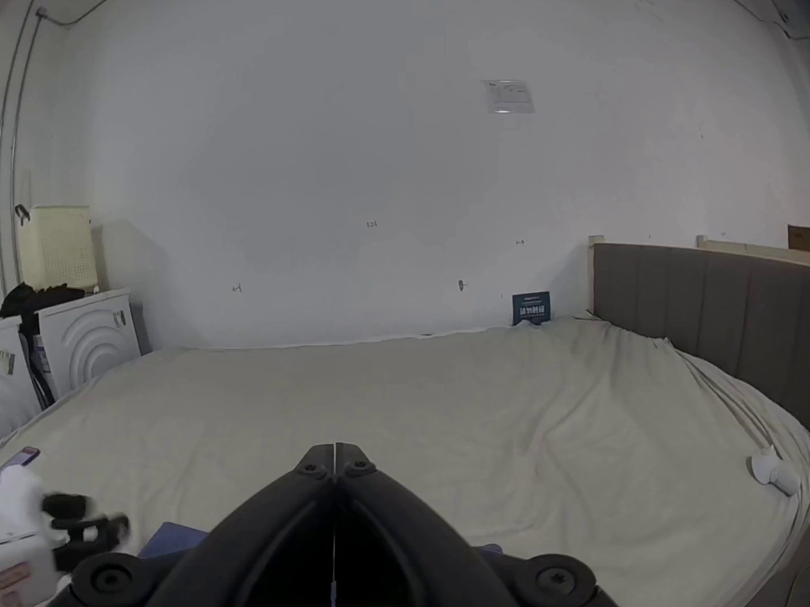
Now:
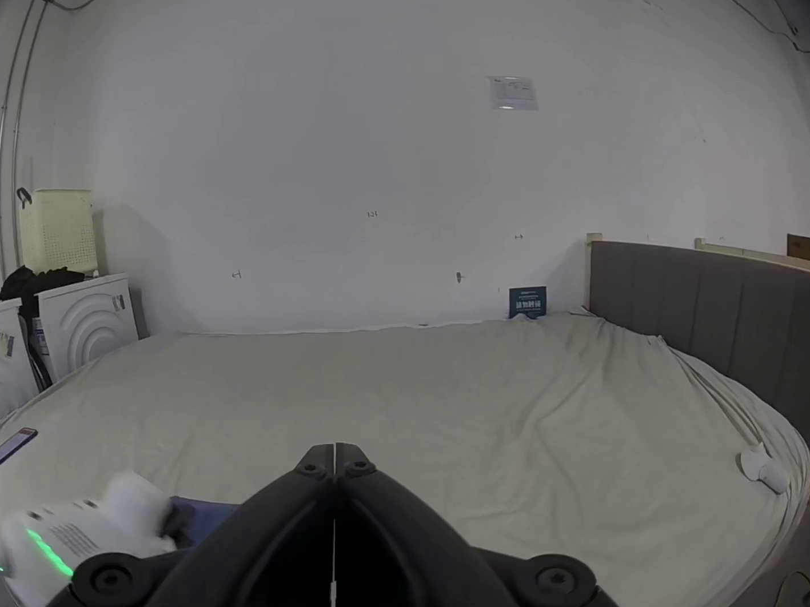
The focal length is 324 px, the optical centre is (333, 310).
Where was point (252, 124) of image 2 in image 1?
[249, 136]
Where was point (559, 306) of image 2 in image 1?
[564, 310]
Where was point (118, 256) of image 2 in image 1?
[118, 272]
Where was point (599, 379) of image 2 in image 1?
[606, 386]
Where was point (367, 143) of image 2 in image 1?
[364, 153]
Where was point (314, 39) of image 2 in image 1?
[309, 49]
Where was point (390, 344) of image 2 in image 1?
[393, 355]
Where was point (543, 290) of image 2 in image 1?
[546, 295]
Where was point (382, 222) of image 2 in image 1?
[382, 231]
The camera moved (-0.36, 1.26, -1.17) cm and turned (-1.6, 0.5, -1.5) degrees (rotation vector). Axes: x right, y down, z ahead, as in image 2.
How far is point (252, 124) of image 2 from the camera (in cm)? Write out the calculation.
Same point in image 1: (249, 136)
Lens distortion: too large to triangulate
Depth ~ 130.5 cm
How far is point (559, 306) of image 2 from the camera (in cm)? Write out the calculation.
Same point in image 1: (564, 310)
Lens distortion: too large to triangulate
Depth ~ 121.6 cm
